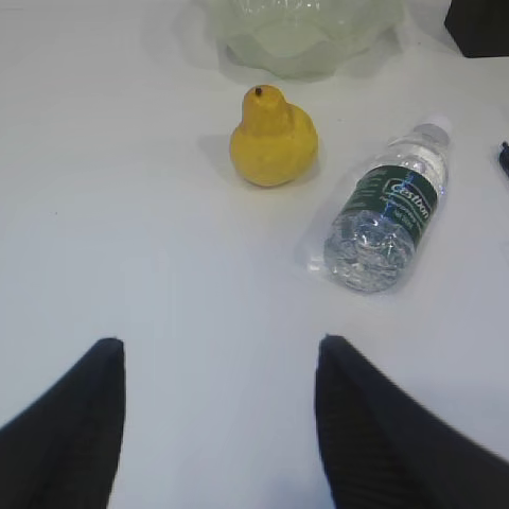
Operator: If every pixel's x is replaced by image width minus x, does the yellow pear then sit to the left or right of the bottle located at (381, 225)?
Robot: right
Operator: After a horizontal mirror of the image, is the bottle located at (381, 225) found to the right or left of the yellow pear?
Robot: left
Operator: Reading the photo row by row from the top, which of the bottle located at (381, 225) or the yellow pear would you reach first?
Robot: the yellow pear
